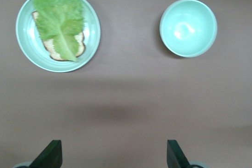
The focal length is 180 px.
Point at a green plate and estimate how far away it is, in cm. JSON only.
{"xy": [23, 19], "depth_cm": 42.9}
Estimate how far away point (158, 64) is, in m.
0.483
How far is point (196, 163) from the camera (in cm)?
49.8
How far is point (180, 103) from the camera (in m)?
0.502
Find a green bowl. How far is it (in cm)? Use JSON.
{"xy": [188, 28], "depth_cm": 46.2}
